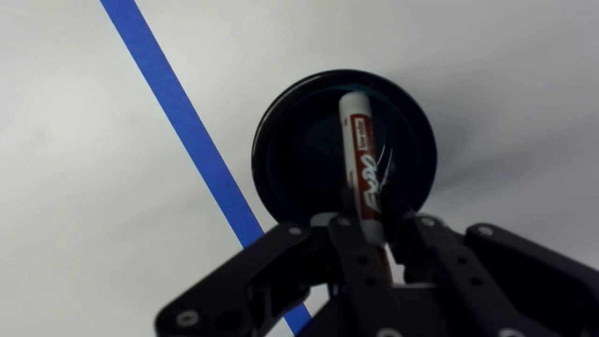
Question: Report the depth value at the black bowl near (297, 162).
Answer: The camera is 21.7 cm from the black bowl near (297, 162).

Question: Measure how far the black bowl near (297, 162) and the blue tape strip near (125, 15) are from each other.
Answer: 17.6 cm or so.

